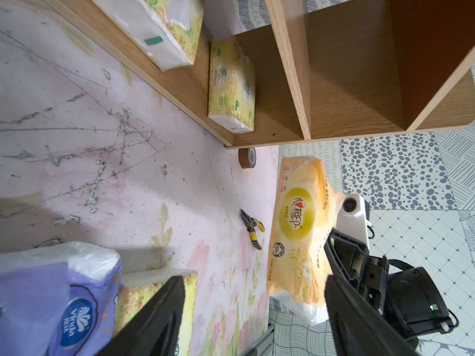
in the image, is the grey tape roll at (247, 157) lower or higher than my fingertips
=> Higher
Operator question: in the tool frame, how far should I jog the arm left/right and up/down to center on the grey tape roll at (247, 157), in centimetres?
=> Left: 1.8 centimetres; down: 9.4 centimetres
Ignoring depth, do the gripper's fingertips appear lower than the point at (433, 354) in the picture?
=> No
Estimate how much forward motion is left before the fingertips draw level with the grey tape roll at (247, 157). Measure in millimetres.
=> 376 millimetres
